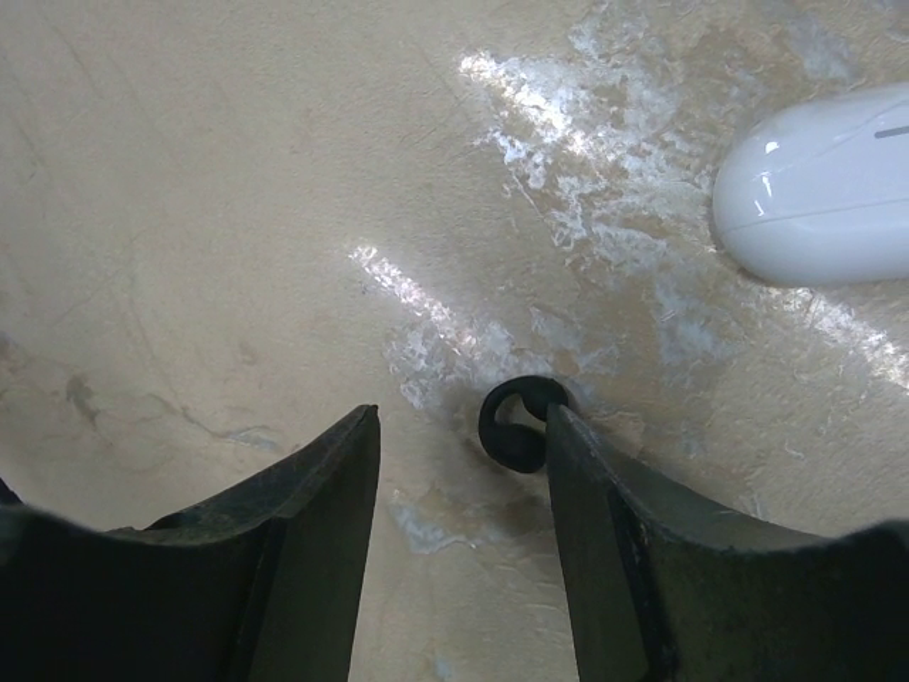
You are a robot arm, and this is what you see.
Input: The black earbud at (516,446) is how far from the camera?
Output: 159 mm
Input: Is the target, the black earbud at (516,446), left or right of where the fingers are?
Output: Right
